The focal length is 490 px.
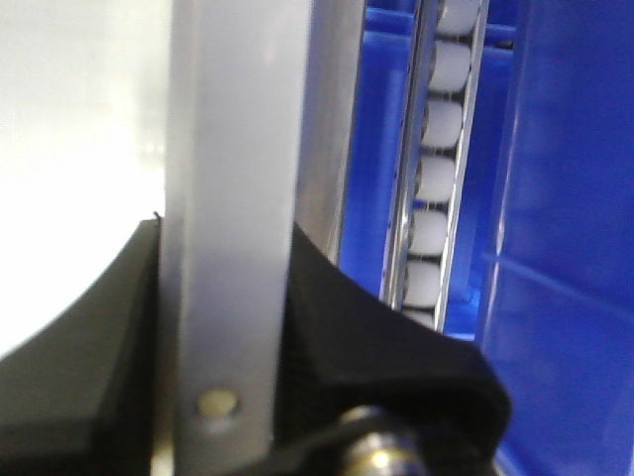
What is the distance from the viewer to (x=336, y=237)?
0.265 metres

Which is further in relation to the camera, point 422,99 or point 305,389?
point 422,99

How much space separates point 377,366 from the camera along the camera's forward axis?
0.062m

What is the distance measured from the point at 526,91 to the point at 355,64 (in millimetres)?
89

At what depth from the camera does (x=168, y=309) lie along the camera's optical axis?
3.38 inches

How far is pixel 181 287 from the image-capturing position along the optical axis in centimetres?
8.0

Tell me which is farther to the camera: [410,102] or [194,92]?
[410,102]

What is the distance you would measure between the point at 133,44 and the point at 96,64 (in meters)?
0.022

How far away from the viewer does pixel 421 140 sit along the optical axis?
0.309m

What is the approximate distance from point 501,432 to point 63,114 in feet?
0.857

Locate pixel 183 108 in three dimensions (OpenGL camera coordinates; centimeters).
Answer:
(-2.2, 1.9, -8.3)

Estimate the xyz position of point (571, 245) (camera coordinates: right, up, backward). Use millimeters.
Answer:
(109, -11, -211)

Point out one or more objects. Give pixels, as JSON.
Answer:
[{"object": "blue bin wall", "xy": [576, 248]}]

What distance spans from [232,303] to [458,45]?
10.68 inches

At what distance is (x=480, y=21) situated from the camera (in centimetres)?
30.4

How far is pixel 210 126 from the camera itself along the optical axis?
0.252ft

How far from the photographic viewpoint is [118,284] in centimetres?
8.7
